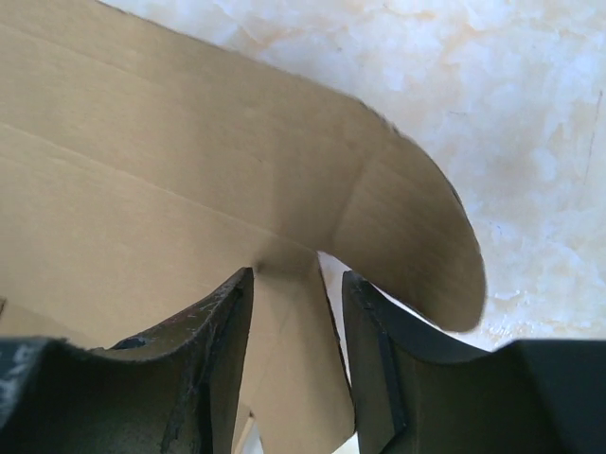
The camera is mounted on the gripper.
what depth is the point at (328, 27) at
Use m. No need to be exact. 0.29 m
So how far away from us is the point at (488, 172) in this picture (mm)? 280 mm
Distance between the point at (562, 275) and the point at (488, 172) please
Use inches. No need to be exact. 4 in
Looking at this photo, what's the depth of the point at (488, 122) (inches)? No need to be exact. 11 in
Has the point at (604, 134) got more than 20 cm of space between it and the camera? yes
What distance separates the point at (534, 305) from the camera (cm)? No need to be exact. 28 cm
